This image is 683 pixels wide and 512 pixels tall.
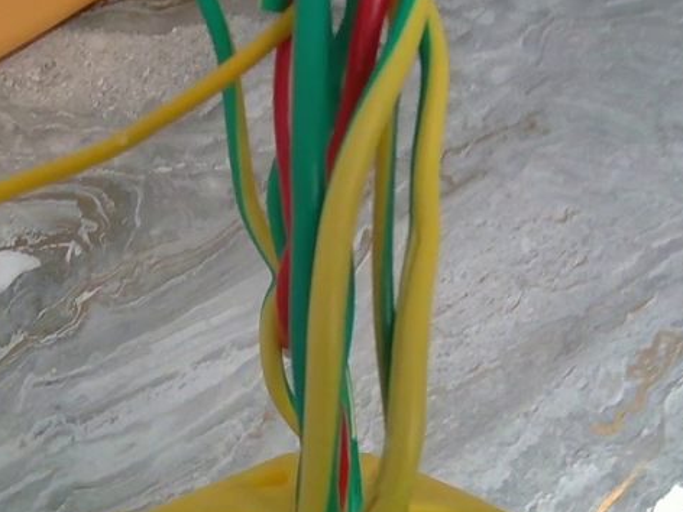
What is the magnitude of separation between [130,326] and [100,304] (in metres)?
0.017

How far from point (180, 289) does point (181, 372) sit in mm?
34

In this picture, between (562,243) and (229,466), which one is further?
(562,243)

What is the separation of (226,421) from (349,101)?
0.168 metres

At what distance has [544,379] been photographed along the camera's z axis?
0.219 metres

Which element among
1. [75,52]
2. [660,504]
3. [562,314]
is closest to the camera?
[660,504]

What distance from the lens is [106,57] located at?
28.2cm

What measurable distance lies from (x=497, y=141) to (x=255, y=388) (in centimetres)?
15.5

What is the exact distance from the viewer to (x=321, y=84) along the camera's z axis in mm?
65

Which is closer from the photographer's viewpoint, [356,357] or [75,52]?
[356,357]

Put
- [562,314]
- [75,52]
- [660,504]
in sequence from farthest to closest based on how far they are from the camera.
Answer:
[75,52] → [562,314] → [660,504]

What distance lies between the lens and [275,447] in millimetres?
206

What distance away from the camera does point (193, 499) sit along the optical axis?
2.85 inches

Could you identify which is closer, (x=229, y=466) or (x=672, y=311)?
(x=229, y=466)

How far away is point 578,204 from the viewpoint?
25.2cm

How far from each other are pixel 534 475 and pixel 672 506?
4.8 cm

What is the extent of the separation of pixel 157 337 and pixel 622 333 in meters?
0.185

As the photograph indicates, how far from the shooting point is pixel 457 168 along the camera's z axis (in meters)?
0.258

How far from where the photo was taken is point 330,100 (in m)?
0.066

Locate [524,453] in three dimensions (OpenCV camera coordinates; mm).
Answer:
(67, 72, 207)

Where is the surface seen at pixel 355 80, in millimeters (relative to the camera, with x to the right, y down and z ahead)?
(2, -21, 68)

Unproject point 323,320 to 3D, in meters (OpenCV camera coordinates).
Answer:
(-0.002, 0.007, 0.063)

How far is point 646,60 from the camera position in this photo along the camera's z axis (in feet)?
0.941
